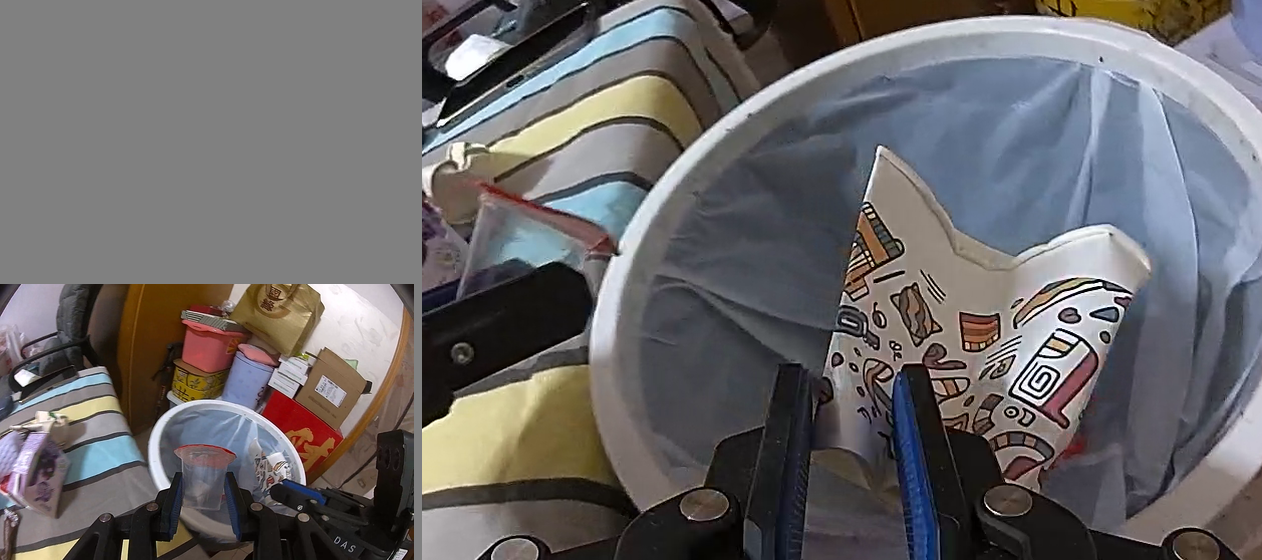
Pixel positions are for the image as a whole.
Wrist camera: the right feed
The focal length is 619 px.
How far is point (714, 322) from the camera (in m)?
0.254
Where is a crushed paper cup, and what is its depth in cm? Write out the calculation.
Location: (958, 330)
Edge pixels: (840, 292), (1098, 381)
Apparent size = sqrt((1098 - 840)**2 + (381 - 292)**2) = 273 px
Real size ~ 6.0 cm
Depth = focal length * real size / apparent size = 619 * 6.0 / 273 = 13.6 cm
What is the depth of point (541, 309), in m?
0.131
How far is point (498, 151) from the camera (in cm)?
35.3
